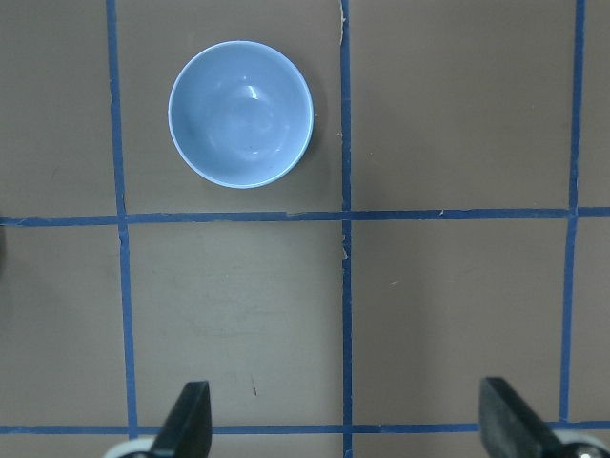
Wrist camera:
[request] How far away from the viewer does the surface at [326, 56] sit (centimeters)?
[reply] 45.7 centimeters
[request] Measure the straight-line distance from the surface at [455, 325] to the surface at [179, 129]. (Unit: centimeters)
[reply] 35.1 centimeters
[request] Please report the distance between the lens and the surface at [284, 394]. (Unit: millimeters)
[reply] 491 millimeters
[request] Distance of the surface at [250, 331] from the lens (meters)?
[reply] 0.485 meters
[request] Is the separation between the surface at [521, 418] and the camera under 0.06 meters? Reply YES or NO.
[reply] NO
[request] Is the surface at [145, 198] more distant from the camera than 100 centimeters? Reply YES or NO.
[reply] NO
